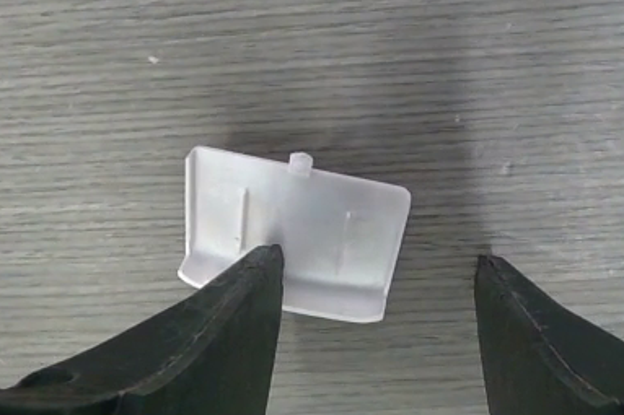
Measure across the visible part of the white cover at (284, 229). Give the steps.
True size ~ 5.0 cm
Edge pixels: (184, 204), (396, 257)
Size in the image = sqrt((396 - 184)**2 + (257 - 204)**2) = 219 px
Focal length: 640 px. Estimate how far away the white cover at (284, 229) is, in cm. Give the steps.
Distance from the camera = focal length * true size / size in the image = 640 * 5.0 / 219 = 14.6 cm
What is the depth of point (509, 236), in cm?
15.0
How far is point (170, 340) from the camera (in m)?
0.091
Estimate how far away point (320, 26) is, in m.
0.140
